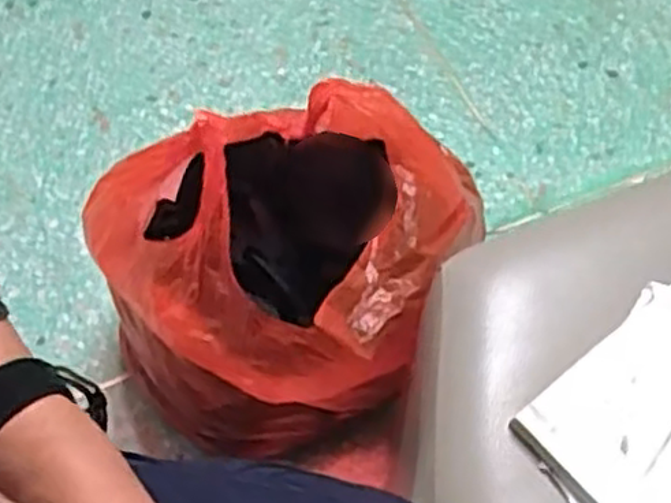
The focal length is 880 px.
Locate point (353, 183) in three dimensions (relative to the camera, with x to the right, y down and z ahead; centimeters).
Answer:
(1.8, -6.9, 90.0)

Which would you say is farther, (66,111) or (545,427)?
(66,111)

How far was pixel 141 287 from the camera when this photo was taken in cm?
69.2

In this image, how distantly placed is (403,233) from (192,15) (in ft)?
2.102

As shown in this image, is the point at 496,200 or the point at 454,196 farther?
the point at 496,200

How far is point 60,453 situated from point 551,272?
0.406 metres

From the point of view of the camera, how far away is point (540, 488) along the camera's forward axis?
0.549 meters

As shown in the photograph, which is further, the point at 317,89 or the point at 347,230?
the point at 347,230

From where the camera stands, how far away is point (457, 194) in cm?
75.9

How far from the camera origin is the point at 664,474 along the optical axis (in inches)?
21.79

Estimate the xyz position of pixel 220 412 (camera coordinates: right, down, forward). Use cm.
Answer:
(-11.0, 15.3, 84.3)

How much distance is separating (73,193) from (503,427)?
2.254 ft

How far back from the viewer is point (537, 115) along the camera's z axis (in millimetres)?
1157

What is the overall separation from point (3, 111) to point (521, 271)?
0.762m

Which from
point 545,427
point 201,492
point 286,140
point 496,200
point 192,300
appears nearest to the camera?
point 201,492

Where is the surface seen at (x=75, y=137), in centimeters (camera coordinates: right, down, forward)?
(-32.3, -14.2, 110.9)

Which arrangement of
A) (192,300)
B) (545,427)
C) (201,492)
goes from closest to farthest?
(201,492) < (545,427) < (192,300)

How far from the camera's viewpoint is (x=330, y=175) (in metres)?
0.908

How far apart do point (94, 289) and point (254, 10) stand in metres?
0.452

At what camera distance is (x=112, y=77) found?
45.87 inches

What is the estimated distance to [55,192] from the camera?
1.078m

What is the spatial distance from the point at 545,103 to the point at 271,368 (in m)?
0.650

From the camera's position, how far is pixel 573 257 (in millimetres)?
655
